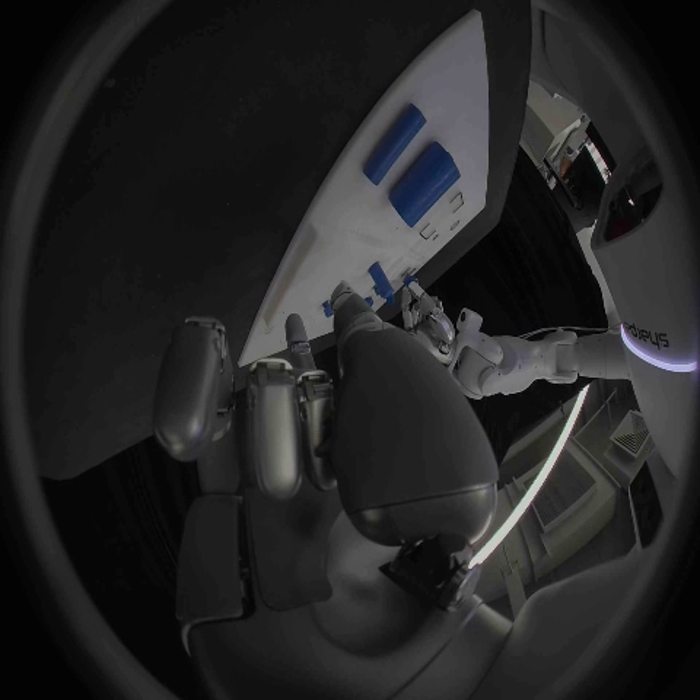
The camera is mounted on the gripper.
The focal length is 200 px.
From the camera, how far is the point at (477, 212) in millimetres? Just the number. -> 347
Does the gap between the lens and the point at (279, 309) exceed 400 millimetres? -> no
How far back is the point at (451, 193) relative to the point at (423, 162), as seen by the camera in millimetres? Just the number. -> 59
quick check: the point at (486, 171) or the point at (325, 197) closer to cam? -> point at (325, 197)
